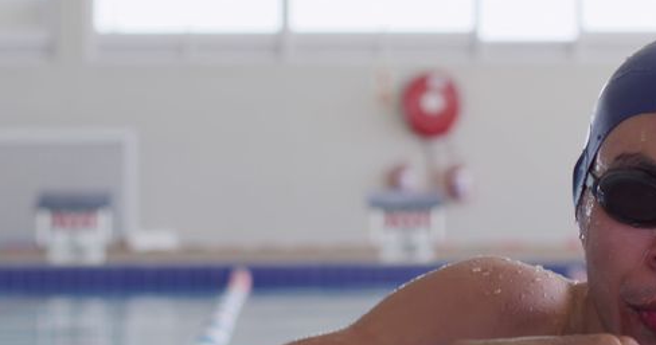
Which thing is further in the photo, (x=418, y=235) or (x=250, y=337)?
(x=418, y=235)

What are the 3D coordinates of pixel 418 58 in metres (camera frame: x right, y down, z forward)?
(0.98, -1.23, 16.14)

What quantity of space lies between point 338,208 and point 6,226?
3500 mm

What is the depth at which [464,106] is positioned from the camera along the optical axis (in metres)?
16.1

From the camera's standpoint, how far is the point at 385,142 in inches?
632

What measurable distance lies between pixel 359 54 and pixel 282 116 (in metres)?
1.07

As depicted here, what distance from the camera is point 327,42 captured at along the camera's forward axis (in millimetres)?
16259

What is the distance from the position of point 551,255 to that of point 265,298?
3.05 metres

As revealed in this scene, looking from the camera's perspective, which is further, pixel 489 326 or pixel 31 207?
pixel 31 207

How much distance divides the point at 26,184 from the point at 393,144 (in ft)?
12.8

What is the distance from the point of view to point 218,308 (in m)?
9.86

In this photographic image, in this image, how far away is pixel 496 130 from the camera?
52.9 feet

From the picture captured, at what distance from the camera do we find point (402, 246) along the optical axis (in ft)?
42.2

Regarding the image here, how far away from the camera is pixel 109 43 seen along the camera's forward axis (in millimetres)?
16222

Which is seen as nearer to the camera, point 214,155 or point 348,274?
point 348,274

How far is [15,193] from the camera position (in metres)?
15.8

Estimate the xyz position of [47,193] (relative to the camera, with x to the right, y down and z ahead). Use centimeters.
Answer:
(-244, 19, 1308)

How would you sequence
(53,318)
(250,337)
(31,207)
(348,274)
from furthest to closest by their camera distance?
1. (31,207)
2. (348,274)
3. (53,318)
4. (250,337)

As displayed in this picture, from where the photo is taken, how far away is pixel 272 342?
7668 millimetres

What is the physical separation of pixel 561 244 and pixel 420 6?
331 centimetres

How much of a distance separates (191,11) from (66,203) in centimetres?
425

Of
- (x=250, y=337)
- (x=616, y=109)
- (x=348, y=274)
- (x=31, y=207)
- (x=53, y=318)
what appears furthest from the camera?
(x=31, y=207)

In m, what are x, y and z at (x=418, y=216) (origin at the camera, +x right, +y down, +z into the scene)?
(0.78, 0.38, 12.92)
